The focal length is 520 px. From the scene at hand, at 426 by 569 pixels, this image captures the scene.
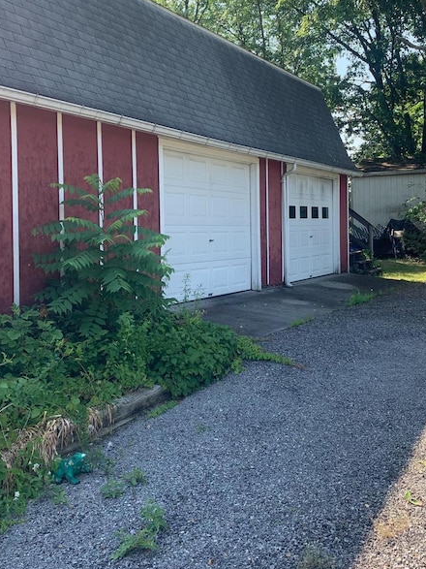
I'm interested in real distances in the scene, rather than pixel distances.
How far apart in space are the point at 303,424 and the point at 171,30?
289 inches

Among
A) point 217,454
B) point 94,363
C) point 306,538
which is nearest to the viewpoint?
point 306,538

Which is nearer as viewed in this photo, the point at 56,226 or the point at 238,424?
the point at 238,424

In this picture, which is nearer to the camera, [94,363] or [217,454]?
[217,454]

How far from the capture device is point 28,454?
135 inches

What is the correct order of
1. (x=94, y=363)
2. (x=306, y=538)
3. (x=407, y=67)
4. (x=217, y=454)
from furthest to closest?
(x=407, y=67) > (x=94, y=363) > (x=217, y=454) > (x=306, y=538)

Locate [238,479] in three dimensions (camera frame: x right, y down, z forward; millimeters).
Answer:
(165, 1228, 3369)

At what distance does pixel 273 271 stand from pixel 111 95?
5.22 metres

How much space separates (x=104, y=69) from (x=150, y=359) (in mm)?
3986

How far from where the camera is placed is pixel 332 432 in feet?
13.1

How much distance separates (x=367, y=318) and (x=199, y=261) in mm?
2837

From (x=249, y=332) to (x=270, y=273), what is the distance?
371 centimetres

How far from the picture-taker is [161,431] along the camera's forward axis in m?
4.11

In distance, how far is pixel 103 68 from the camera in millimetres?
6632

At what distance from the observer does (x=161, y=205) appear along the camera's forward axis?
770cm

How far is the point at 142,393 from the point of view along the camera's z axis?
460cm

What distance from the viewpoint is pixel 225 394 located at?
4.85 meters

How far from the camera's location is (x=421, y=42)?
23.6 m

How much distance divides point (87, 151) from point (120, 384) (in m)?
3.28

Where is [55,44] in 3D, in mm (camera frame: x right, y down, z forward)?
(-1885, -2877, 6081)

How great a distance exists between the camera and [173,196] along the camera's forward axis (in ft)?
26.3

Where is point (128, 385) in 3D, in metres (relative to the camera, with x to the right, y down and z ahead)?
(-0.73, 0.86, 4.56)

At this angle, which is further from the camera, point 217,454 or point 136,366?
point 136,366
